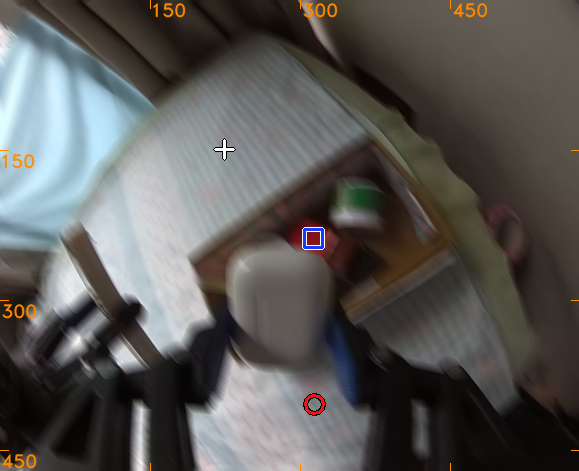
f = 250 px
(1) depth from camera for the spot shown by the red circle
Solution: In camera coordinates, the spot shown by the red circle has a depth of 0.346m.
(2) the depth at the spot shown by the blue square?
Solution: In this image, the depth of the spot shown by the blue square is roughly 0.324m.
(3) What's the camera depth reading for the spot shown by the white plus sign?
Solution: The depth of the spot shown by the white plus sign is 0.489m.
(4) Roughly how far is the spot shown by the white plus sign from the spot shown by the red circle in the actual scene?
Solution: The segment joining the spot shown by the white plus sign and the spot shown by the red circle has a length of 0.507m.
